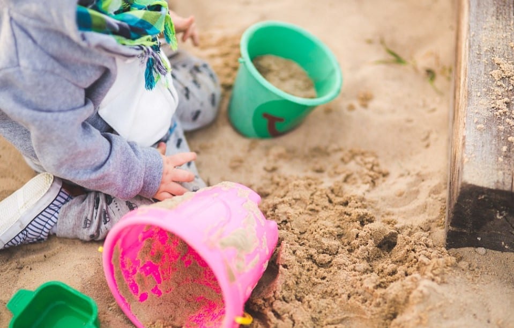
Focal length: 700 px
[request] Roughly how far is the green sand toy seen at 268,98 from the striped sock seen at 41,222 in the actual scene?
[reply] 35.4 cm
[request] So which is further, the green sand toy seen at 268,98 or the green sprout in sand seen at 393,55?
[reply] The green sprout in sand
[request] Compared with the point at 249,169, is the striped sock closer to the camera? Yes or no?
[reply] Yes
